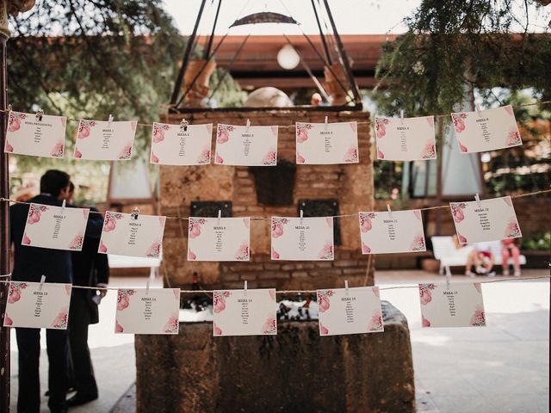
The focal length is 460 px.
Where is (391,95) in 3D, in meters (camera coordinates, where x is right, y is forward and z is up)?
(0.81, 3.20, 0.78)

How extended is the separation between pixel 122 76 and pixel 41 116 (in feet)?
11.2

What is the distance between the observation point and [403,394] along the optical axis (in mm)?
3232

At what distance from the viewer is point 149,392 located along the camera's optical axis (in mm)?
3229

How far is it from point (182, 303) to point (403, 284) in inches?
272

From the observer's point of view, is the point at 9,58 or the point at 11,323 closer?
the point at 11,323

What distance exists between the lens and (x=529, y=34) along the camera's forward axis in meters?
2.89

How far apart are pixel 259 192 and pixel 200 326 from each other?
156cm

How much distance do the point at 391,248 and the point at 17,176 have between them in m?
10.0

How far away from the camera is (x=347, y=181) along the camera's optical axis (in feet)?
14.5

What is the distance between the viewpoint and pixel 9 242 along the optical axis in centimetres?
262

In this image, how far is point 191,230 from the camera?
2.52 meters

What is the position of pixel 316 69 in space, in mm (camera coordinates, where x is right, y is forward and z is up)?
(989, 11109, 3321)

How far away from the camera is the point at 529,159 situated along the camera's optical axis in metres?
13.1

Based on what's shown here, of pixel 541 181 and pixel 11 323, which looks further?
pixel 541 181

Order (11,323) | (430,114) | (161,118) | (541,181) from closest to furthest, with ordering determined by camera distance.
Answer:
(11,323) → (430,114) → (161,118) → (541,181)

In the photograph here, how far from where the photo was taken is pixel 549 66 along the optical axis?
282 centimetres

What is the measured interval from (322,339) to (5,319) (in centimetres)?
198

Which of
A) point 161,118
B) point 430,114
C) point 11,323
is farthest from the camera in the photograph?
point 161,118

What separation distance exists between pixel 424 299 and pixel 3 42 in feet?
8.93

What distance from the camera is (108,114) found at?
18.2 feet

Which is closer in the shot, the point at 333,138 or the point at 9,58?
the point at 333,138

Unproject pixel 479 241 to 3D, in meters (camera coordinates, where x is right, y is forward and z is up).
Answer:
(1.09, 2.46, -0.19)
